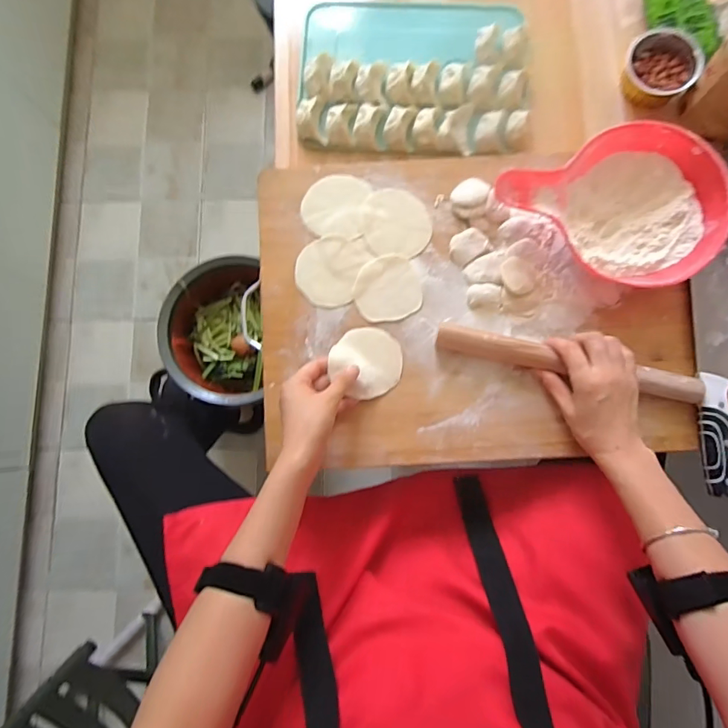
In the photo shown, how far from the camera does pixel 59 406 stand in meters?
1.112

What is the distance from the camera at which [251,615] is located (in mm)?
353

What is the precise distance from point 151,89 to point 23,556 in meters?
1.198

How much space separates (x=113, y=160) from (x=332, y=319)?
0.994 m

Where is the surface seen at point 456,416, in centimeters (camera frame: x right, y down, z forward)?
(10.0, 5.7, 49.5)

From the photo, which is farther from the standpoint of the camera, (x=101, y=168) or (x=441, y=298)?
(x=101, y=168)

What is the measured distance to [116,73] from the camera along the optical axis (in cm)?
121.5

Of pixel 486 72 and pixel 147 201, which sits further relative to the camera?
pixel 147 201

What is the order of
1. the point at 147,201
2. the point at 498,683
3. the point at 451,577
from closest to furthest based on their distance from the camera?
the point at 498,683 → the point at 451,577 → the point at 147,201

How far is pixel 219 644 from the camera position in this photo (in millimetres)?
333

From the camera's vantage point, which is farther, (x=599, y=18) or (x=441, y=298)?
(x=599, y=18)

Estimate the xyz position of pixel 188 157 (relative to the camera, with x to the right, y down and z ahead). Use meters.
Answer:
(-0.447, -0.523, 1.164)

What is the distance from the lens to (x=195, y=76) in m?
1.188

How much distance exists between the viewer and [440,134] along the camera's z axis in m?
0.536

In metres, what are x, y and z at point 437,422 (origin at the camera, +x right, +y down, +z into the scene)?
(0.079, 0.063, 0.496)

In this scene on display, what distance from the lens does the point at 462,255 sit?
0.513 m

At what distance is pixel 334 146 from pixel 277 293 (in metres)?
0.199

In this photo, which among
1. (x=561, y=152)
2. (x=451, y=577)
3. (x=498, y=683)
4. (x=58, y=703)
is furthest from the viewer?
(x=58, y=703)

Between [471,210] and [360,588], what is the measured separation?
1.396ft

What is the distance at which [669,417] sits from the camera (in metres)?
0.494

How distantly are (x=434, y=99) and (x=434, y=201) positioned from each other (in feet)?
0.433

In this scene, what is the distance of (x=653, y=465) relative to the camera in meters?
0.423

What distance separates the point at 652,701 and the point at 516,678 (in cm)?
27.2
